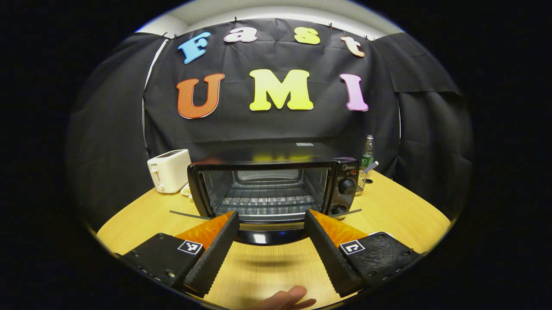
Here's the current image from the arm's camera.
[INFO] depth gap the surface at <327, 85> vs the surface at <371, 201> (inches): 12.2
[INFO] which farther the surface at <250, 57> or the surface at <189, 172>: surface at <250, 57>
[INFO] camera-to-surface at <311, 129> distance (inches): 26.0
